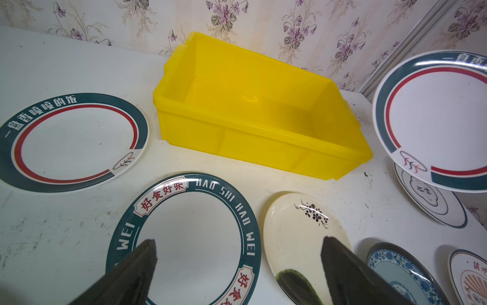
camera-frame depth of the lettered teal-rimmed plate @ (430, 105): 24.7cm
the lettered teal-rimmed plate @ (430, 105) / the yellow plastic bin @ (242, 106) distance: 32.5cm
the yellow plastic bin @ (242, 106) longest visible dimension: 36.1cm
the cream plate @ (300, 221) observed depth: 28.9cm
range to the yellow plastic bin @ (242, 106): 42.5cm
